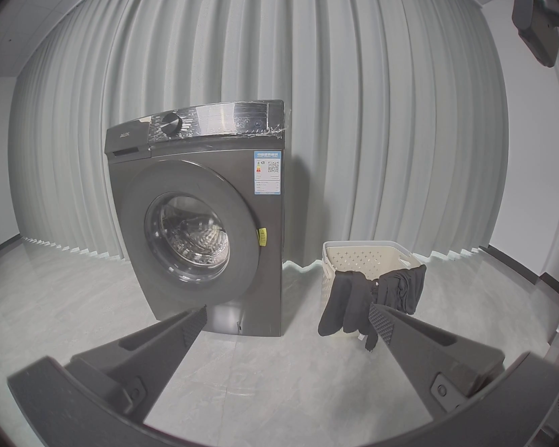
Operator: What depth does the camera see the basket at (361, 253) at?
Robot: ~75.9 cm
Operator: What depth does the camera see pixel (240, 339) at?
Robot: ~64.7 cm
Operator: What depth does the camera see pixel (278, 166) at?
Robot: ~42.1 cm
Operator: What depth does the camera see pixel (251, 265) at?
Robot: ~47.2 cm
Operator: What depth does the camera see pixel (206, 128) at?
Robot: ~38.3 cm
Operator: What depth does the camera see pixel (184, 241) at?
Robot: ~61.5 cm
